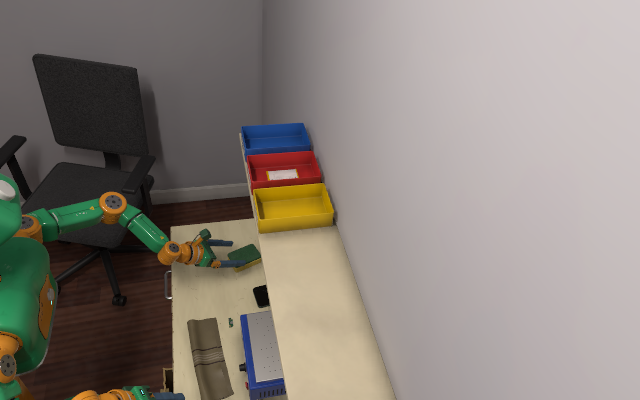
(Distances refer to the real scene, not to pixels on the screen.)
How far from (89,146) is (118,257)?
60.1 centimetres

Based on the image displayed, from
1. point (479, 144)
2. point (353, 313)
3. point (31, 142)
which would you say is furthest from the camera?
point (31, 142)

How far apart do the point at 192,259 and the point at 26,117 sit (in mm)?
1405

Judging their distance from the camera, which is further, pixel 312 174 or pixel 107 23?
pixel 107 23

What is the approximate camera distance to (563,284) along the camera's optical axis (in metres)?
0.44

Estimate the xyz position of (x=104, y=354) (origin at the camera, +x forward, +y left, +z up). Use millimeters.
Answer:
(2086, 928, -665)

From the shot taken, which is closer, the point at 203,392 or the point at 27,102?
the point at 203,392

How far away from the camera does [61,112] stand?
6.819 feet

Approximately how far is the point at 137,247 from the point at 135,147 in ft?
1.75

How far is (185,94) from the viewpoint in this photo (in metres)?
2.33

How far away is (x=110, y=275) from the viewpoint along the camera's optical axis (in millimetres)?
2263

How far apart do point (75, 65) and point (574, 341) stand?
2043 millimetres

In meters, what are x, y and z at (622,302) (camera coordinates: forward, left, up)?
(0.381, -0.238, -0.081)

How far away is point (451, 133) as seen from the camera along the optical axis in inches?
24.31

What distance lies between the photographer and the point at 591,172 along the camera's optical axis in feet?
1.31

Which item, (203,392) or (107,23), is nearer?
(203,392)

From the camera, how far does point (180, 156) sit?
2.58m

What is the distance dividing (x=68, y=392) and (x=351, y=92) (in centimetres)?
175.5

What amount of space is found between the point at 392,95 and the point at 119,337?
186.1 centimetres

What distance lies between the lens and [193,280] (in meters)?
1.51

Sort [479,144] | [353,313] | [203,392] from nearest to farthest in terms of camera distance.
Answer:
[479,144], [353,313], [203,392]

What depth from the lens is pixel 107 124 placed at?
6.866ft

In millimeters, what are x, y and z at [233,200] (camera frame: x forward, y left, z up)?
(2829, 505, -3)
